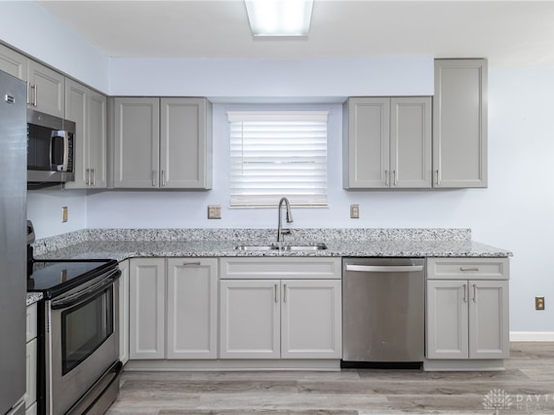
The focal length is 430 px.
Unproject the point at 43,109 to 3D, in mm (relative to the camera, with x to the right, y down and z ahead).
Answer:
(-1364, -572, 2539)

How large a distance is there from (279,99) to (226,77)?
46cm

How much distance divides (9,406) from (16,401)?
52 millimetres

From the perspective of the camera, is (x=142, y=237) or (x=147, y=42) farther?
(x=142, y=237)

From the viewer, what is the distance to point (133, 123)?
3.46 meters

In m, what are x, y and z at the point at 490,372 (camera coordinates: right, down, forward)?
(1.55, 1.20, 3.14)

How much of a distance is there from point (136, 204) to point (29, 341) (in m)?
1.94

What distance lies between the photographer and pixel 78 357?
7.36 ft

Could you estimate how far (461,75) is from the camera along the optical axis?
3.43m

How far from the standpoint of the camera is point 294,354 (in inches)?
123

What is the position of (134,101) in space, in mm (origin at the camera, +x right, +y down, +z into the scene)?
(-1137, -842, 3458)

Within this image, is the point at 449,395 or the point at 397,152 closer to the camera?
the point at 449,395

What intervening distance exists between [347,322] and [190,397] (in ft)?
3.86

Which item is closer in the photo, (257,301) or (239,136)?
(257,301)

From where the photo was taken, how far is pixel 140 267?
3129 mm

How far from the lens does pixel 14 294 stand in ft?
5.26

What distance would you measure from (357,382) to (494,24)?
8.30 ft

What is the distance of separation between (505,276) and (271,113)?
2215 millimetres

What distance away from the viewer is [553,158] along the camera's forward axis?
3.77 m

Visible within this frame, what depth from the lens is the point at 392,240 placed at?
370 centimetres

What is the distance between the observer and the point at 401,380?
3014 mm
